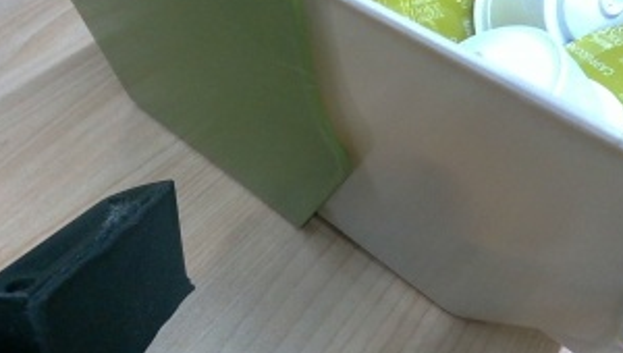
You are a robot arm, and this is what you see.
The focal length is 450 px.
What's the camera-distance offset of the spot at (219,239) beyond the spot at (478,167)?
11.3 cm
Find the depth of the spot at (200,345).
16.5 cm
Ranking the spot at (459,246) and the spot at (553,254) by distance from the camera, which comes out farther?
the spot at (459,246)
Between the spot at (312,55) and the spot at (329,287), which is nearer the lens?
the spot at (312,55)
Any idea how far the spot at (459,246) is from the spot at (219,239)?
11.1 cm
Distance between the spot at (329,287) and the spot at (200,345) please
5.0 cm
